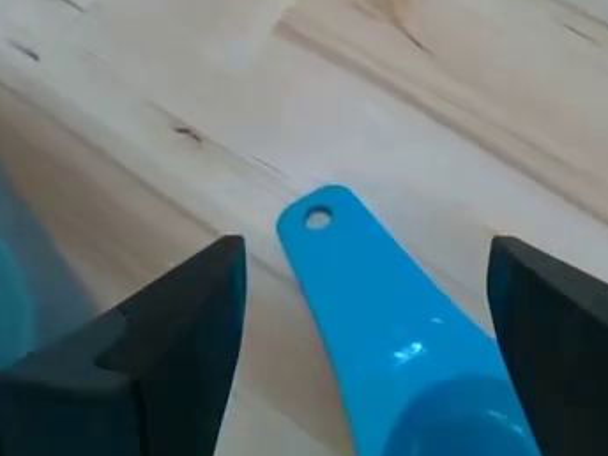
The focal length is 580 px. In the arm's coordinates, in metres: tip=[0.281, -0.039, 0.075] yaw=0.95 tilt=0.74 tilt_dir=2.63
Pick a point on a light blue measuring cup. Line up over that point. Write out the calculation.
Light blue measuring cup: at (402, 347)
Going straight down, the gripper lands at: (370, 311)
Error right in the image ≈ 0.009 m
Error up in the image ≈ -0.011 m
Image right, in the arm's axes = (cos(yaw), sin(yaw)) = (cos(0.95), sin(0.95)) = (0.582, 0.813)
Image up, in the arm's axes = (-sin(yaw), cos(yaw)) = (-0.813, 0.582)
Move = error right * image right + error up * image up = 0.009 * (0.582, 0.813) + (-0.011) * (-0.813, 0.582) = (0.014, 0.001) m
Target = tip + move = (0.281, -0.039) + (0.014, 0.001) = (0.295, -0.038) m
Length of the move = sqrt(0.014^2 + 0.001^2) = 0.014 m
Already lined up (within 0.02 m)? 0.014 < 0.02, so yes
